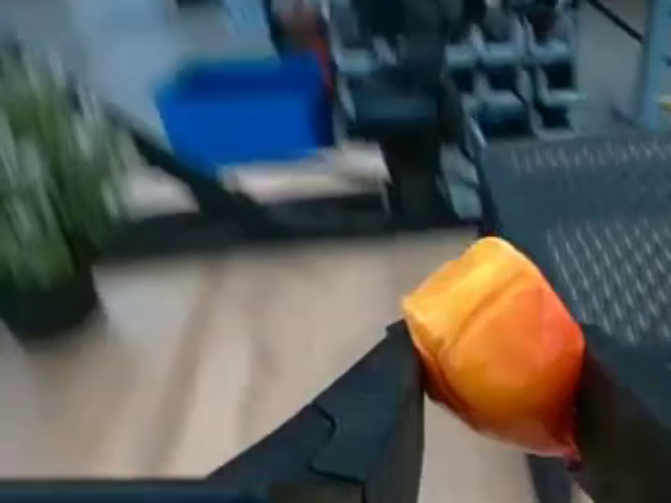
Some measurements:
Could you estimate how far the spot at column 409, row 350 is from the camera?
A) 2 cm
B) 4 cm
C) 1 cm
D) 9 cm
D) 9 cm
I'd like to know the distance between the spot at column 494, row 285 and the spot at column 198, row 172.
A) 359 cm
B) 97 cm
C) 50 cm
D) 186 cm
C) 50 cm
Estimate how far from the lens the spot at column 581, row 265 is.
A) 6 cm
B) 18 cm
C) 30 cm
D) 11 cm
C) 30 cm
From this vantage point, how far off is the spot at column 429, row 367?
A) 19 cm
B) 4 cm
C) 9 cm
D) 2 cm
C) 9 cm
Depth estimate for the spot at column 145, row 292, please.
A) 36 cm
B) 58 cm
B) 58 cm
